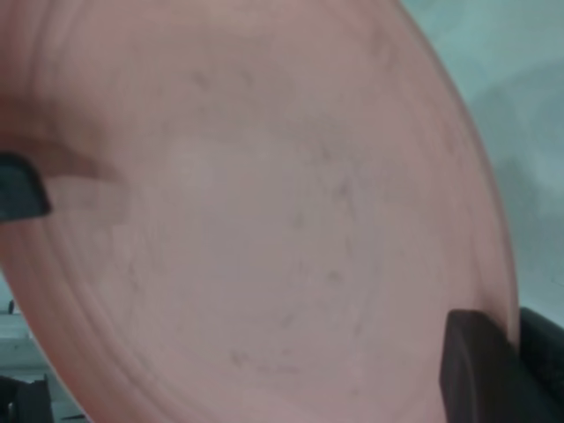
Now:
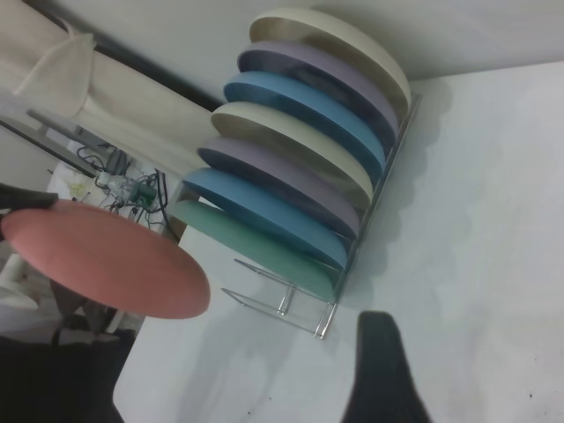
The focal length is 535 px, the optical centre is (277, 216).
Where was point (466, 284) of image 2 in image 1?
[482, 20]
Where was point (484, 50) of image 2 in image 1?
out of view
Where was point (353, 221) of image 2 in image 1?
out of view
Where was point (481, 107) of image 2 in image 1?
out of view
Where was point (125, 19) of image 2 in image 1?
out of view
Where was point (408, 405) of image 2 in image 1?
on the gripper
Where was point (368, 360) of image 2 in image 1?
on the gripper
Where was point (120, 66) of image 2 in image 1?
out of view
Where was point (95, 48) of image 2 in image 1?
out of view
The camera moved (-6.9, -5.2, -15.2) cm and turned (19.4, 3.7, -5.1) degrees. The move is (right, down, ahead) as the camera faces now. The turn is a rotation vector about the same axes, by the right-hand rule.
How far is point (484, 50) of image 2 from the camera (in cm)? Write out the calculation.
Same point in image 1: out of view, so can't triangulate
Depth ≈ 54.1 cm
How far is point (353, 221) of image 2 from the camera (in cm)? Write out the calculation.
Same point in image 1: out of view, so can't triangulate
Depth ≈ 52.7 cm
